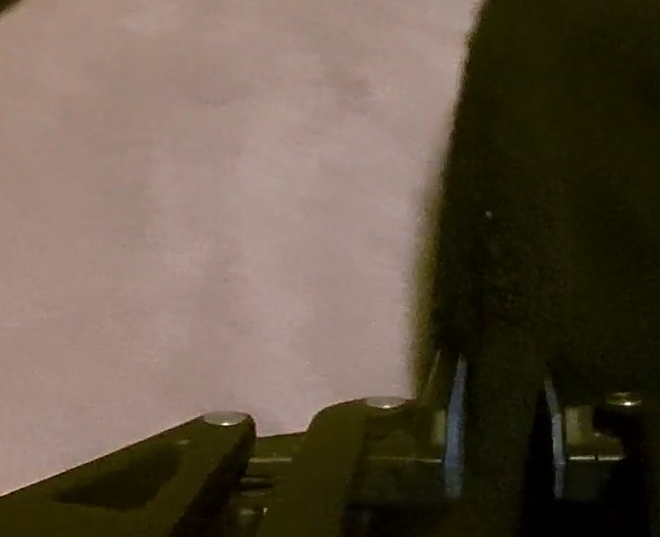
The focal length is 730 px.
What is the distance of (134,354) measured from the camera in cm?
23.1

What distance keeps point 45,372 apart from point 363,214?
120 millimetres

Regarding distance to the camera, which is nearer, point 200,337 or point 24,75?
point 200,337

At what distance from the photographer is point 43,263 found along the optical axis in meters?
0.258

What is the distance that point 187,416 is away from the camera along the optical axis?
217 mm

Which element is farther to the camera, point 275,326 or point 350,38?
point 350,38

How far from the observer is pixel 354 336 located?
221mm

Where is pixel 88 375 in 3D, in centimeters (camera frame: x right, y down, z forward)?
(-7.9, 3.5, 22.9)

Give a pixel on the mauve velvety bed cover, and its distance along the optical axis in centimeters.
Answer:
(105, 232), 26.1 centimeters

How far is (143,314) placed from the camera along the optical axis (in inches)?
9.40

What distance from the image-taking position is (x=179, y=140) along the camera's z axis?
0.281 m

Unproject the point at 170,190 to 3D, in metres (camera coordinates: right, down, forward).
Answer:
(-0.059, -0.027, 0.267)

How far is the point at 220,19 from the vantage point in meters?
0.322

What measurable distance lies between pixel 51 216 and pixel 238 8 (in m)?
0.130

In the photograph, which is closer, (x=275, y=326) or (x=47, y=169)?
(x=275, y=326)

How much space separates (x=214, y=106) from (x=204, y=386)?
12.0 centimetres

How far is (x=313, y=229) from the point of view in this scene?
0.246 metres

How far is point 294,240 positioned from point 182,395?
0.208 feet
